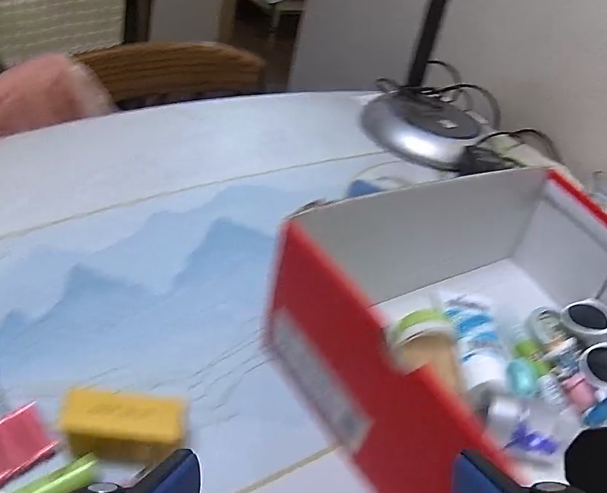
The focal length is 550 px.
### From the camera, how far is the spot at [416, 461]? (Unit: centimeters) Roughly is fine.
Looks like 27 centimeters.

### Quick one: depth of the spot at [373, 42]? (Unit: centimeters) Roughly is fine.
The camera is 107 centimeters from the spot at [373, 42].

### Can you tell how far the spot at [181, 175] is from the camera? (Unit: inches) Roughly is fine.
21 inches, roughly.

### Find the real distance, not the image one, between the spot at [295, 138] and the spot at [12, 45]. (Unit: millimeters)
The distance is about 1522 millimeters.

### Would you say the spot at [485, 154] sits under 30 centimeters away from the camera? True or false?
false

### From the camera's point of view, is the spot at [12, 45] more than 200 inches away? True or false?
false

